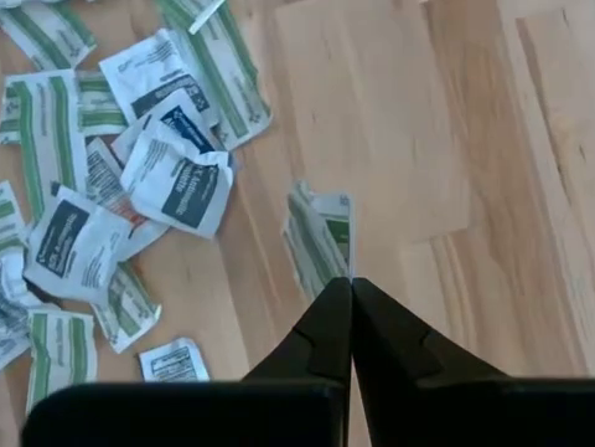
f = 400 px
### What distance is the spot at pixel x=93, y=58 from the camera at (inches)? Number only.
8.7

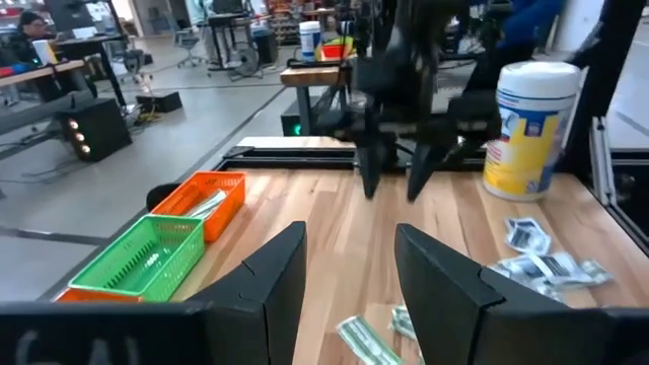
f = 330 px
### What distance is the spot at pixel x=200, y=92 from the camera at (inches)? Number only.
193.2

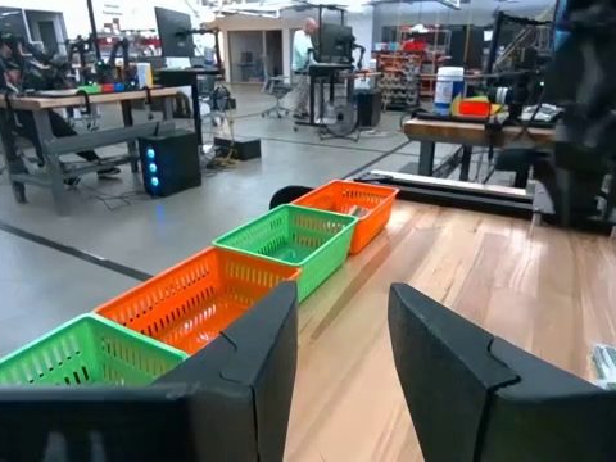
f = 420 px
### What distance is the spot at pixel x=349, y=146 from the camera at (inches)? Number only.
199.0

